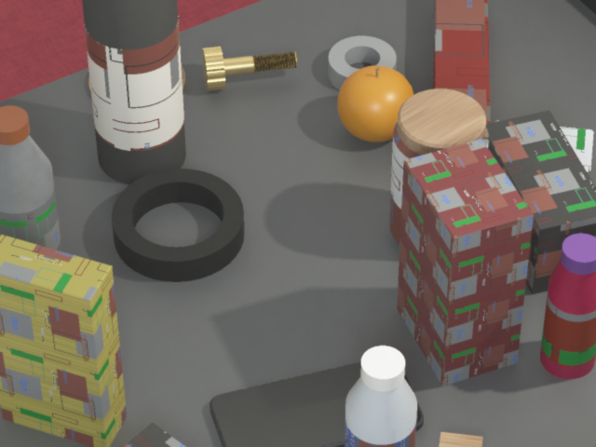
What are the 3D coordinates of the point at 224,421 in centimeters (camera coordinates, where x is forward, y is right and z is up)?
(152.5, -5.5, -14.9)

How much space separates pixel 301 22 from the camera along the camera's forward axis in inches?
73.69

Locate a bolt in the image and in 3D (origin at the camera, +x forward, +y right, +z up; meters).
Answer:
[240, 65], at (1.792, -0.051, 0.140)

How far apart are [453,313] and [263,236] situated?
232 mm

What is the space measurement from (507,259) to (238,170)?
0.329 m

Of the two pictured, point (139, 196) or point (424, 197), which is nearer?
point (424, 197)

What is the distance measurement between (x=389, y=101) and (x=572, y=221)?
0.709 feet

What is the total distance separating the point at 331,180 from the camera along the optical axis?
172.3cm

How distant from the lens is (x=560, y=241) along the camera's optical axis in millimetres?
1592

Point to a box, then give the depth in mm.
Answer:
[463,261], 1466 mm

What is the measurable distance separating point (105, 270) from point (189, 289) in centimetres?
22.2

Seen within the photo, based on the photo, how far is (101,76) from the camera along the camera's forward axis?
5.394ft

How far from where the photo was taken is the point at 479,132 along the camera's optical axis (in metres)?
1.578

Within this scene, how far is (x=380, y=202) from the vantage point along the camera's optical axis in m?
1.703

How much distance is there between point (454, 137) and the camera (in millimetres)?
1573

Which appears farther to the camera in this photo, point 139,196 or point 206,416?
point 139,196

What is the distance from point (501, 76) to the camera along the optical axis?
181.7 centimetres

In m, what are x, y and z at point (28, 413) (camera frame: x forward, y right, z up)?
(1.519, -0.202, -0.142)

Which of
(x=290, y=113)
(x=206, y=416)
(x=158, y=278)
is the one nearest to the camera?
(x=206, y=416)
